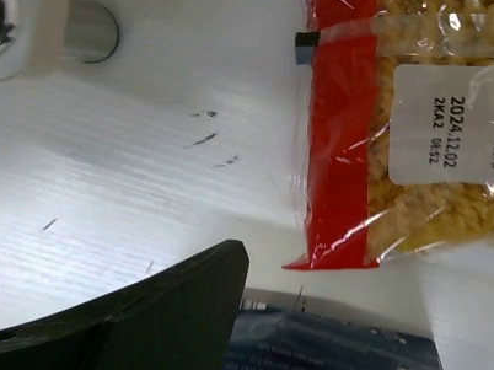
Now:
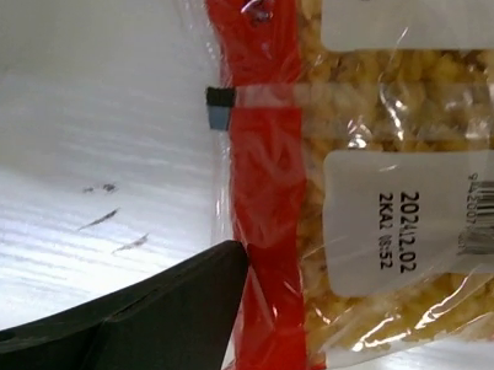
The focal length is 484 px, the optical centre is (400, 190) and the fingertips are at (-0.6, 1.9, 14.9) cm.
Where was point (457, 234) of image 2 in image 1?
[493, 138]
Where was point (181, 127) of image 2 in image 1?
[273, 64]
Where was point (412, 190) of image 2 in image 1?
[459, 95]
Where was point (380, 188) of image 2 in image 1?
[435, 93]
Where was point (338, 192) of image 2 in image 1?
[404, 94]
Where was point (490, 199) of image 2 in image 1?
out of view
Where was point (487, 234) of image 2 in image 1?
out of view
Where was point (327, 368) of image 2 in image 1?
[380, 266]
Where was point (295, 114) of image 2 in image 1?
[371, 41]
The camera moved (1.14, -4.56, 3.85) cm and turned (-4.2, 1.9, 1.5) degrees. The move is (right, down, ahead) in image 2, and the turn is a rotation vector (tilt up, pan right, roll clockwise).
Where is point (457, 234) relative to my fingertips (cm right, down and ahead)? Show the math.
Same point in image 1: (493, 138)
Lens distortion: small
Without the rotation = (493, 138) rotated by (4.2, -1.9, -1.5) degrees = (476, 100)
Disparity in y = 100 − 234 = -134 px
Pixels from centre = 100 − 190 = -90 px
Depth = (focal length × move down − pixels from centre × move ahead) ÷ disparity = (484 × (-4.56) − (-90) × 3.85) ÷ (-134) = (-2207.04 − (-346.5)) ÷ (-134) = -1860.54 ÷ (-134) = 13.9 cm
Right of the camera = (x − centre x) × depth ÷ focal length = (457 − 400) × 13.9 ÷ 484 = 1.6 cm
Down from the camera = (y − centre y) × depth ÷ focal length = (234 − 190) × 13.9 ÷ 484 = 1.3 cm
From the fingertips = (right, down, depth) − fingertips = (1.6, 1.3, 13.9) − (-0.6, 1.9, 14.9) = (2.2, -0.6, -1.0) cm
Between the fingers? maybe
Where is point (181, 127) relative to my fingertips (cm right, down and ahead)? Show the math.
Same point in image 1: (273, 64)
Lens distortion: small
Without the rotation = (273, 64) rotated by (4.2, -1.9, -1.5) degrees = (249, 28)
Disparity in y = 28 − 127 = -99 px
Pixels from centre = 28 − 190 = -162 px
Depth = (focal length × move down − pixels from centre × move ahead) ÷ disparity = (484 × (-4.56) − (-162) × 3.85) ÷ (-99) = (-2207.04 − (-623.7)) ÷ (-99) = -1583.34 ÷ (-99) = 16.0 cm
Right of the camera = (x − centre x) × depth ÷ focal length = (181 − 400) × 16.0 ÷ 484 = -7.2 cm
Down from the camera = (y − centre y) × depth ÷ focal length = (127 − 190) × 16.0 ÷ 484 = -2.1 cm
From the fingertips = (right, down, depth) − fingertips = (-7.2, -2.1, 16.0) − (-0.6, 1.9, 14.9) = (-6.6, -4.0, 1.1) cm
Between the fingers? no
